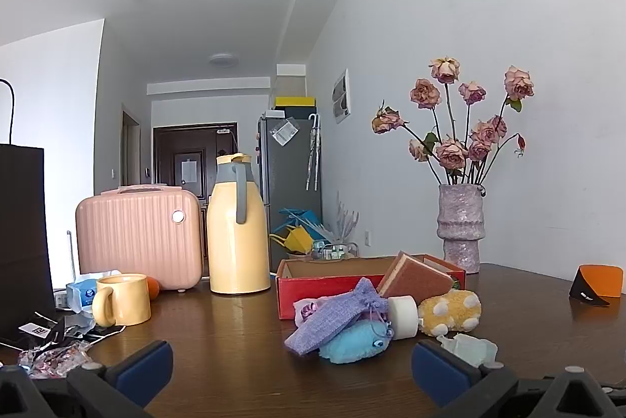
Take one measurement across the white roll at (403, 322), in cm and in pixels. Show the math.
Actual size ≈ 5.7 cm
Opposite edges: (400, 296), (406, 338)
Size in the image = √((406 − 400)² + (338 − 296)²) = 42 px
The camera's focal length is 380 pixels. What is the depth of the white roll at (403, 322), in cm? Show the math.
Distance from the camera = focal length × actual size / size in the image = 380 × 5.7 / 42 = 51.6 cm
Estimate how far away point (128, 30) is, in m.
2.870
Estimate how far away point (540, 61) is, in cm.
76.5
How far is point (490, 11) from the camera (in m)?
0.915
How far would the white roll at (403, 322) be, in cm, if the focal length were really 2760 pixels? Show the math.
Distance from the camera = focal length × actual size / size in the image = 2760 × 5.7 / 42 = 374.6 cm
